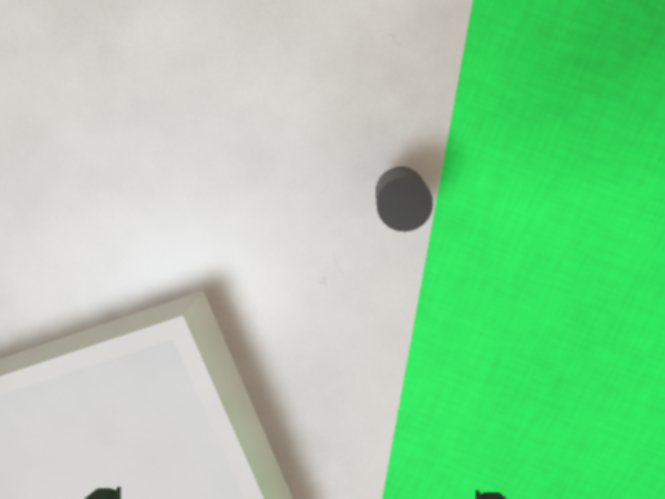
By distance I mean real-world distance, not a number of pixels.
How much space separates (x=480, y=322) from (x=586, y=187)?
0.07 metres

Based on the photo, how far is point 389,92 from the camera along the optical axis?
0.735ft

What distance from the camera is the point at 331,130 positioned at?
22.9 cm

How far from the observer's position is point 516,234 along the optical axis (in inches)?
9.30

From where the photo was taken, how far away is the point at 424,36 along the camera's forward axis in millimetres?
219

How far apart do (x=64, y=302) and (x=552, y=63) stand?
8.50 inches

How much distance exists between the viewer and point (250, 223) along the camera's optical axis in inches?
9.45

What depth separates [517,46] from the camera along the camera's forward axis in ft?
0.72

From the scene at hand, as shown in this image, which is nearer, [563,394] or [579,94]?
[579,94]

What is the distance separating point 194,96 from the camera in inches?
8.97

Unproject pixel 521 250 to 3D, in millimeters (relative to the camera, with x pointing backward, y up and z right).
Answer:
(-238, 0, 73)

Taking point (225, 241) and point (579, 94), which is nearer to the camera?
point (579, 94)

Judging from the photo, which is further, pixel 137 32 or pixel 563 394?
pixel 563 394

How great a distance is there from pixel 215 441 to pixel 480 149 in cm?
16.6

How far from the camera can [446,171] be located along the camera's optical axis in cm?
23.1

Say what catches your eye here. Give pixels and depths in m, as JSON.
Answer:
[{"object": "cap", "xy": [403, 198], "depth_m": 0.207}]

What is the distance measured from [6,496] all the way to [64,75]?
0.649 feet

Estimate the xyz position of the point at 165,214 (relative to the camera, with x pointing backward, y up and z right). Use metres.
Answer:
(-0.241, 0.014, -0.068)
